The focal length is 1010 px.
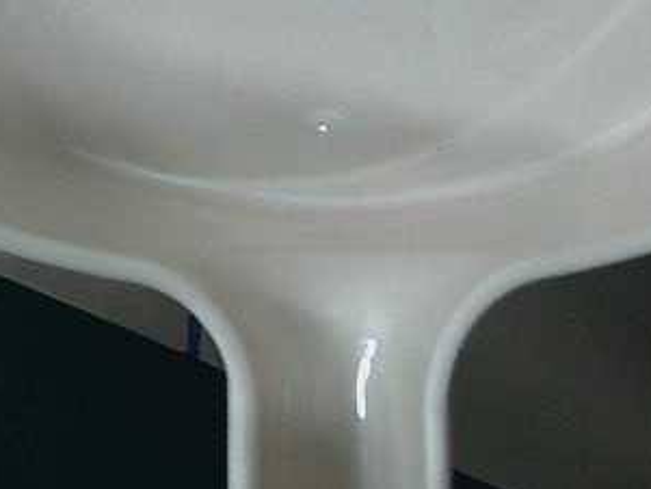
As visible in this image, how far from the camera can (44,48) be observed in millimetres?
179

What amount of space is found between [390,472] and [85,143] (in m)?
0.08

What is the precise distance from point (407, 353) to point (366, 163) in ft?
0.17

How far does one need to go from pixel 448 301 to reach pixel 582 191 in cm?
3.6

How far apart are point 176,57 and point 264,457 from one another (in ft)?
0.26

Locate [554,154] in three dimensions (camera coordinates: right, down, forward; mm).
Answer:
(39, -15, 173)

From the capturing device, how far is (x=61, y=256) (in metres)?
0.14

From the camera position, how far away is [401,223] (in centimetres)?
15.6

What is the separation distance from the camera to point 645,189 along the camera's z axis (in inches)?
5.77

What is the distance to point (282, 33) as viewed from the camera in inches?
7.03

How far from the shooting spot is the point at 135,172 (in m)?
0.18

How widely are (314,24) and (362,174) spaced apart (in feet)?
0.09

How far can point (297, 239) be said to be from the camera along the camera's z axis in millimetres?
150

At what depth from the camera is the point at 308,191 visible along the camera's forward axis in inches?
6.95

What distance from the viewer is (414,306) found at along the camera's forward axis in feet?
0.44

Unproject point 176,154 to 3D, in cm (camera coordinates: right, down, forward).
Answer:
(-2.7, -1.6, 17.9)

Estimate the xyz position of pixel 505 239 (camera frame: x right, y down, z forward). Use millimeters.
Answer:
(25, -1, 142)

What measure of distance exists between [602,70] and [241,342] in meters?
0.08
